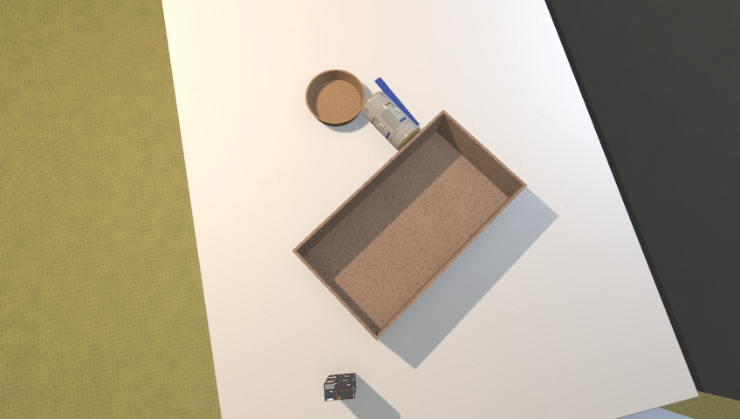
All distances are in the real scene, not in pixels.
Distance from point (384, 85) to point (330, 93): 125 millimetres
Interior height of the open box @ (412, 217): 90 millimetres
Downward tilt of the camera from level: 76°
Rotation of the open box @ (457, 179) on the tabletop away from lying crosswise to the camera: 44°
